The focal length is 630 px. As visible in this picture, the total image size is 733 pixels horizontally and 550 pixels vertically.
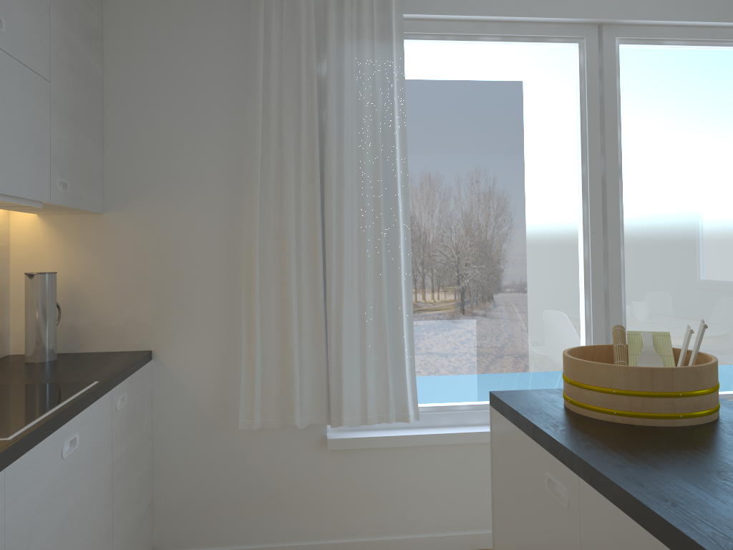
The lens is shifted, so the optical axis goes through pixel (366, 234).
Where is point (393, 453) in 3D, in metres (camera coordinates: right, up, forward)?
(0.12, -0.99, 2.87)

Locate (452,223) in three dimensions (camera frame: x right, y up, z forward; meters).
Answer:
(0.41, 0.05, 3.03)

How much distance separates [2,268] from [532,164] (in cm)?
242

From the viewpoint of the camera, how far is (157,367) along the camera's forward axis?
2772 mm

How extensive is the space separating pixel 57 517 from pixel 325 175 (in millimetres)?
1628

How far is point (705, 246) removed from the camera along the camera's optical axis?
3162 mm

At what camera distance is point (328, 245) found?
2761mm

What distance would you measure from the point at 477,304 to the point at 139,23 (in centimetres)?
200

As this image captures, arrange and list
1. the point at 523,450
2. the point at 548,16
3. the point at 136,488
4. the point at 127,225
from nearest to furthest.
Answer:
the point at 523,450 → the point at 136,488 → the point at 127,225 → the point at 548,16

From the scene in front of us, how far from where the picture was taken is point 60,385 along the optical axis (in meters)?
2.03

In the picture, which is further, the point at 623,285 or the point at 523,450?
the point at 623,285

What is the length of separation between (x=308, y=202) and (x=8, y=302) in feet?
4.41

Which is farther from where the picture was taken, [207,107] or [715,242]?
[715,242]

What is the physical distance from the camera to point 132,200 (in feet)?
9.12

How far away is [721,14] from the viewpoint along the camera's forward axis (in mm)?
3102

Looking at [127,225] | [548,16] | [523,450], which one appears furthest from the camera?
[548,16]

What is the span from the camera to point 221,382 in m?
2.80

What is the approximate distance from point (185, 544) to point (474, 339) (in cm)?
158

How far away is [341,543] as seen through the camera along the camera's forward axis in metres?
2.83

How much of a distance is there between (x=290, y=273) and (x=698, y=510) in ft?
6.42

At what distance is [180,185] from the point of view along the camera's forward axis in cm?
280

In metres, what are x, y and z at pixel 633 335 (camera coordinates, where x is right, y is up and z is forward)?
(0.79, -0.30, 1.86)

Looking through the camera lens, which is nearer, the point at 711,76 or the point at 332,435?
the point at 332,435
